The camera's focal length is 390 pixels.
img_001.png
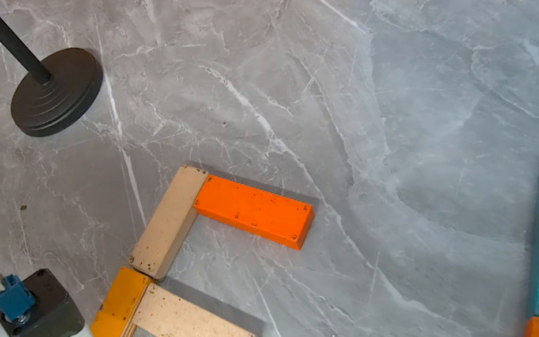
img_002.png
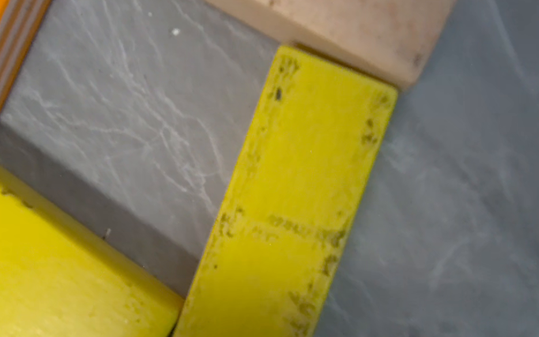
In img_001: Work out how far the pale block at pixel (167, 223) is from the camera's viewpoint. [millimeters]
294 mm
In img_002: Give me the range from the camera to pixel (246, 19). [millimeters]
102 mm
